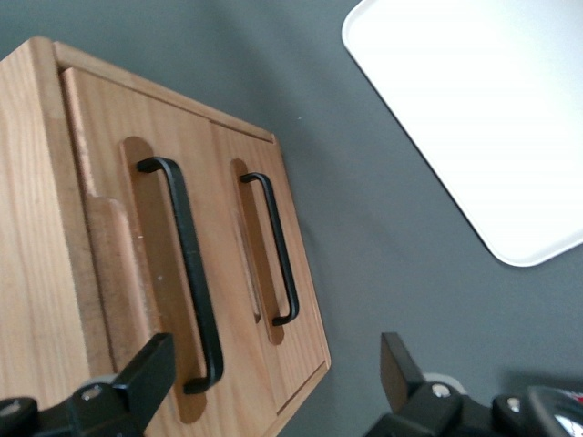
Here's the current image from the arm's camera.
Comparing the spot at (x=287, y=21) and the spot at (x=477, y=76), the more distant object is the spot at (x=287, y=21).
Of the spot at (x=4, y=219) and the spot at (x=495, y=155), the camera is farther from the spot at (x=495, y=155).
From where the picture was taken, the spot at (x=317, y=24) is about 484 millimetres away.
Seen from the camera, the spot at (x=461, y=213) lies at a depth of 422 millimetres.
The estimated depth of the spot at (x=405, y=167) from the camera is 447 millimetres.
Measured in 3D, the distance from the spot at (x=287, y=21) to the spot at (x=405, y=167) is 272 millimetres.
